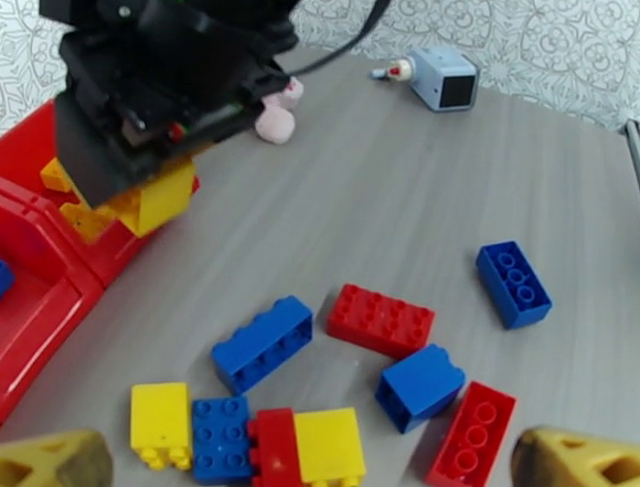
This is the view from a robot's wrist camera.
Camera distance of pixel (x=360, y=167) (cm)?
42.2 cm.

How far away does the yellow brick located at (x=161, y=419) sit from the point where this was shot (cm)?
22.3 cm.

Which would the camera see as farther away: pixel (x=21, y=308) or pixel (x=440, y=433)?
Pixel (x=21, y=308).

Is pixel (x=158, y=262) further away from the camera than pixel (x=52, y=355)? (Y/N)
Y.

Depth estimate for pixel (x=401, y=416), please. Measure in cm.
25.3 cm.

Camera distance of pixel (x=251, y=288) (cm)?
32.3 cm.

